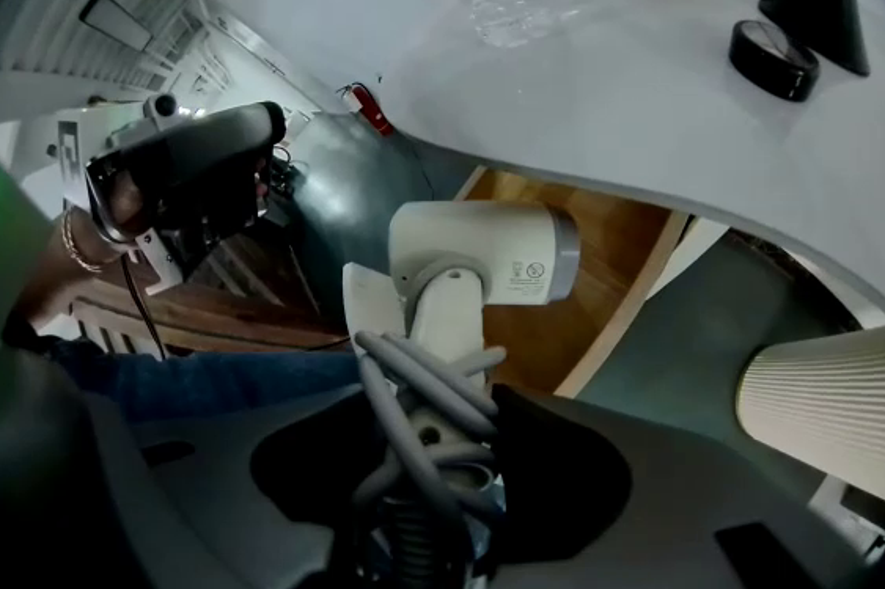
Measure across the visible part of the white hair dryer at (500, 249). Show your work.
Real size ≈ 11.2 cm
Edges: (388, 267), (579, 237)
Apparent size = √((579 - 388)² + (267 - 237)²) = 193 px
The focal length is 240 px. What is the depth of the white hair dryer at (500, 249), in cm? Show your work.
Depth = focal length · real size / apparent size = 240 · 11.2 / 193 = 13.9 cm
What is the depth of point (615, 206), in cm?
27.1
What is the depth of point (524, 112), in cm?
11.3
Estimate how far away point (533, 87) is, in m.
0.12
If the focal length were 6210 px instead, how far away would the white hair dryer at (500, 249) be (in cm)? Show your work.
Depth = focal length · real size / apparent size = 6210 · 11.2 / 193 = 360.4 cm
